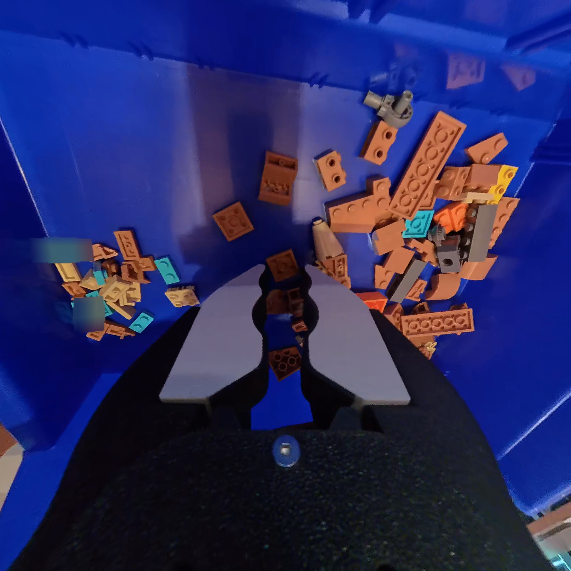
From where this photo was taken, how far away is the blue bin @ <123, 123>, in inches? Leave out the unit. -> 4.1
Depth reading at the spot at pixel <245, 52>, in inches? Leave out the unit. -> 3.3
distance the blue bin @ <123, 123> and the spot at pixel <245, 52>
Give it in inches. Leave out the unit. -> 2.4
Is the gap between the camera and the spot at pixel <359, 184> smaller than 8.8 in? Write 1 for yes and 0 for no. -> 1
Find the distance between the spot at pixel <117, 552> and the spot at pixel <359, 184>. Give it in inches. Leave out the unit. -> 5.8
